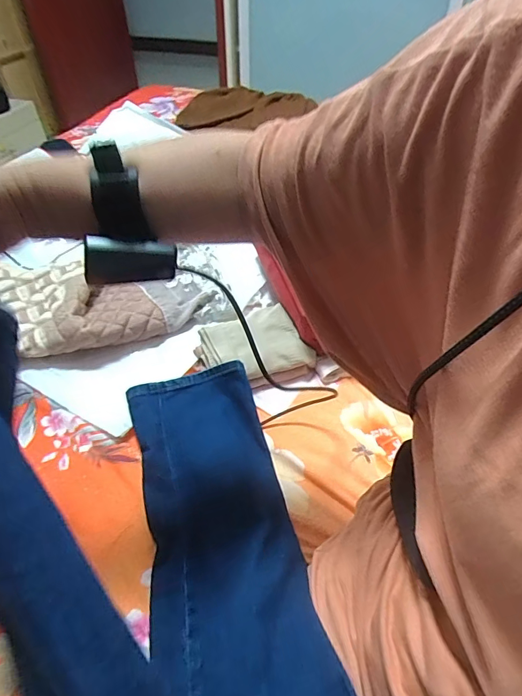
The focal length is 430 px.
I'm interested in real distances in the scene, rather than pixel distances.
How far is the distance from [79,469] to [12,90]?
8.190 ft

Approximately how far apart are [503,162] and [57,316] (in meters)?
0.637

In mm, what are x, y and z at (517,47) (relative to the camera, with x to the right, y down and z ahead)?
(101, -118, 169)

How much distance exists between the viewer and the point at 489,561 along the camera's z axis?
21.0cm

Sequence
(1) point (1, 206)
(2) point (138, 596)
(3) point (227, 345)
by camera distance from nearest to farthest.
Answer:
(1) point (1, 206) < (2) point (138, 596) < (3) point (227, 345)

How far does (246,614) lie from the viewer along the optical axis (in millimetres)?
402

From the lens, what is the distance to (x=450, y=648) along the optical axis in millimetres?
263

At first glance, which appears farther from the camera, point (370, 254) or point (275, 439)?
point (275, 439)

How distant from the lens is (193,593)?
46.4 centimetres

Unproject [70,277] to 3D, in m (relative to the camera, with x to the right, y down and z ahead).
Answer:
(-0.318, -0.117, 0.713)

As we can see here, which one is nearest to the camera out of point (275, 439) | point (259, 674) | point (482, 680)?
point (482, 680)

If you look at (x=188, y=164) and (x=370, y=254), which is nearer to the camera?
(x=370, y=254)

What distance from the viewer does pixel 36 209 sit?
1.042 ft

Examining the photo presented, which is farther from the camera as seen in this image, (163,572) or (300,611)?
(163,572)

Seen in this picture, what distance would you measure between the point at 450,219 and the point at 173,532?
0.449 metres

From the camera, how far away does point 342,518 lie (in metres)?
0.530

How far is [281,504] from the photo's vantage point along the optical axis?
0.527m

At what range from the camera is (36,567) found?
0.717 feet

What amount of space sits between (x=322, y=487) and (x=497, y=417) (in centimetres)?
38.9

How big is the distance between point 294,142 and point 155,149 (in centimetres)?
11.0

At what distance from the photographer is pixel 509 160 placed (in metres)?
0.180

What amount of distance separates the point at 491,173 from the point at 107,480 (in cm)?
53.2

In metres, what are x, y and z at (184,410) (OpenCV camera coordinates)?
(-0.105, 0.087, 0.595)
